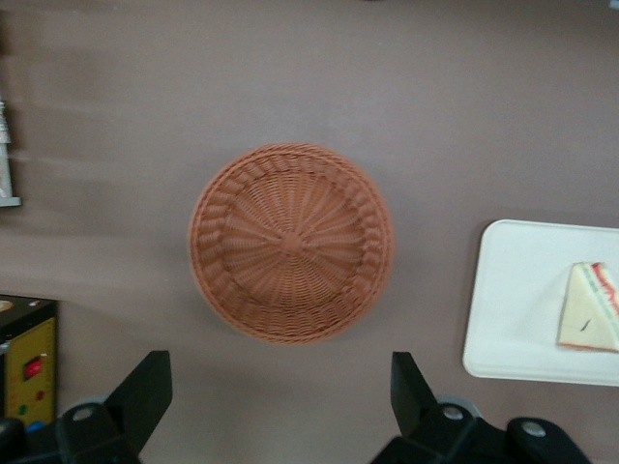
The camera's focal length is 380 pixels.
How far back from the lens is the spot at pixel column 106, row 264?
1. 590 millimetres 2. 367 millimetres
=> 1
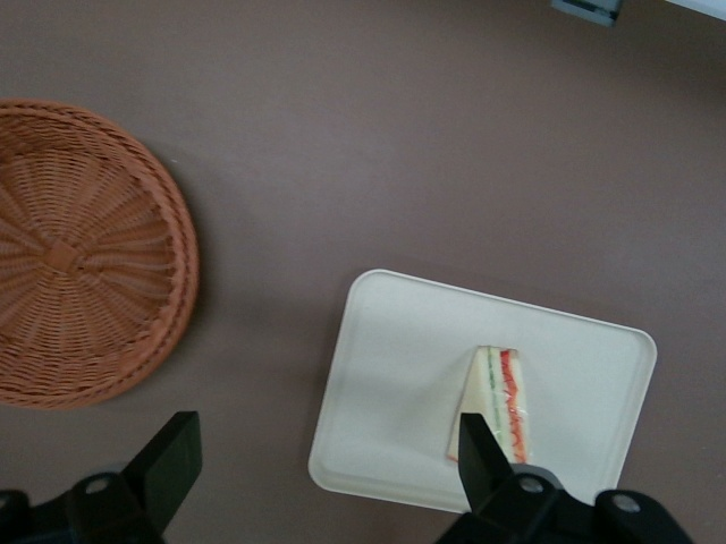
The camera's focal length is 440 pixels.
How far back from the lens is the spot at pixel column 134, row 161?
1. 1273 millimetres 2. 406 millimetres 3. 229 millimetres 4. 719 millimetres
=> 2
